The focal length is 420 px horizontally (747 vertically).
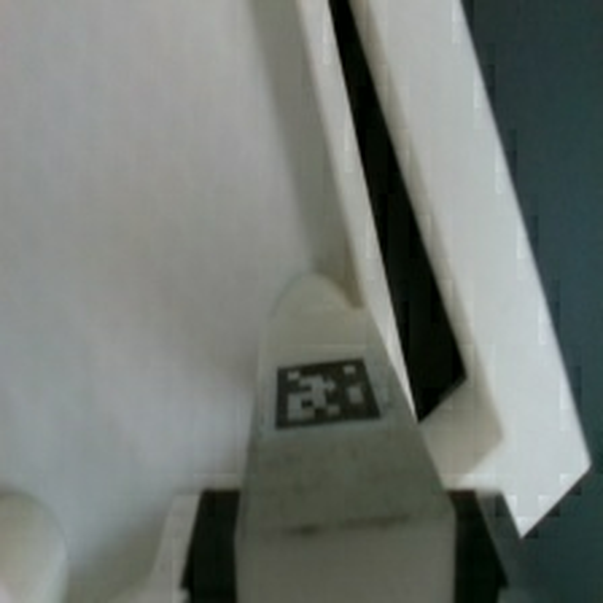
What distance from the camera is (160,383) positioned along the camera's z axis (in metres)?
0.126

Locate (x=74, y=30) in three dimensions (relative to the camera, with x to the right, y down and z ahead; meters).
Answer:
(-0.063, -0.041, 0.116)

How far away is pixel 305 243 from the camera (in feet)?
0.392

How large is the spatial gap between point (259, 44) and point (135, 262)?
0.050 meters

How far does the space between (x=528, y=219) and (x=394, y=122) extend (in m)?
0.060

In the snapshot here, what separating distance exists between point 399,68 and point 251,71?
4.2 cm

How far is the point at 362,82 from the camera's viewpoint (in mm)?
118

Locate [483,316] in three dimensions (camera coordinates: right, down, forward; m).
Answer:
(0.051, 0.003, 0.122)

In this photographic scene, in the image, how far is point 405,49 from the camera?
0.366ft

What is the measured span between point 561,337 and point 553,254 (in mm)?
17

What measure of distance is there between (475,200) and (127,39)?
0.102 m

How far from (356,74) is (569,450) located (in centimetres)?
9.0

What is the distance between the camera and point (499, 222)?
118 mm

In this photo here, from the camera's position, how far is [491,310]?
0.122 metres

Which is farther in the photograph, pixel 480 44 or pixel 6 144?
pixel 480 44

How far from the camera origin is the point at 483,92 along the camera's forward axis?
0.113 meters

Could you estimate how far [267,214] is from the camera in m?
0.119

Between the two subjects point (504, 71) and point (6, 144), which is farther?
point (504, 71)

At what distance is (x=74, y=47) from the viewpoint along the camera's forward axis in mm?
116

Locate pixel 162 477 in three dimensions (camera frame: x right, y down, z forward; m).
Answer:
(-0.044, 0.031, 0.130)
